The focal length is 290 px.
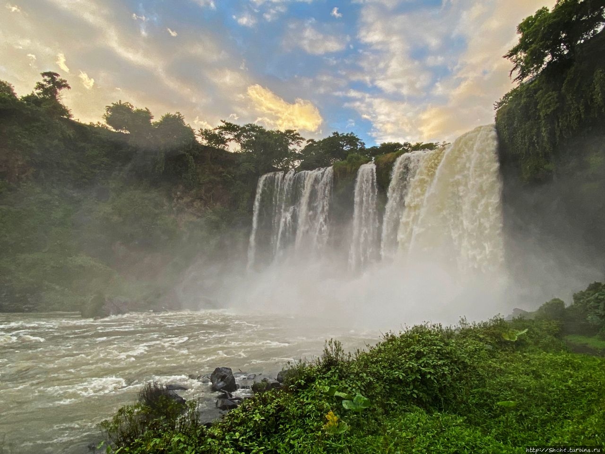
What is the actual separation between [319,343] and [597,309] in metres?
9.19

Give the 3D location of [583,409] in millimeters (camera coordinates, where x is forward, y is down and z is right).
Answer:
(3803, 2378, 3657)

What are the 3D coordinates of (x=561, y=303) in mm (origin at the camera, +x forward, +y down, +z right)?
(9672, 2527, 8566)

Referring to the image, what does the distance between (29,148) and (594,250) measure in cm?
4025

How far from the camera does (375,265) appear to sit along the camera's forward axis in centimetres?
2188

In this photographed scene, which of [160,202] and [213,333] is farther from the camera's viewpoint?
[160,202]

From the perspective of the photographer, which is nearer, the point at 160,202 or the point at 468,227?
the point at 468,227

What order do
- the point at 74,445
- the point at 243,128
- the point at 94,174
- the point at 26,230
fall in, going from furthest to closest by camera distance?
the point at 243,128 → the point at 94,174 → the point at 26,230 → the point at 74,445

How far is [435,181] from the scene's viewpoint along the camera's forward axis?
18.3m

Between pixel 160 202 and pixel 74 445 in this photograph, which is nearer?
pixel 74 445

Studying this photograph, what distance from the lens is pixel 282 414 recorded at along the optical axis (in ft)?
13.8

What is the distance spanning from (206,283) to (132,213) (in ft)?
32.0

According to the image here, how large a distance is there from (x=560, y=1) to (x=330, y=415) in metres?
17.0

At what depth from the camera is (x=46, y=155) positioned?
1048 inches

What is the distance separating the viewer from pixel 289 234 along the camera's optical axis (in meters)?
28.6

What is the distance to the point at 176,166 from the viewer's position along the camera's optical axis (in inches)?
1264

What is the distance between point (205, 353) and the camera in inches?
437

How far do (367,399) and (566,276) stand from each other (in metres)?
16.1

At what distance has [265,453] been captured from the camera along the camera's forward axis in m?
3.56

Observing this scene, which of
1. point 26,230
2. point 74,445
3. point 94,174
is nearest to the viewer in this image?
point 74,445

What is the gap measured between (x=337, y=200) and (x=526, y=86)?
14.7 meters

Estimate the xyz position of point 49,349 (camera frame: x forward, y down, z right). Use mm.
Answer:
(11062, 4626, -9565)

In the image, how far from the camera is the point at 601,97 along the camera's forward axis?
434 inches
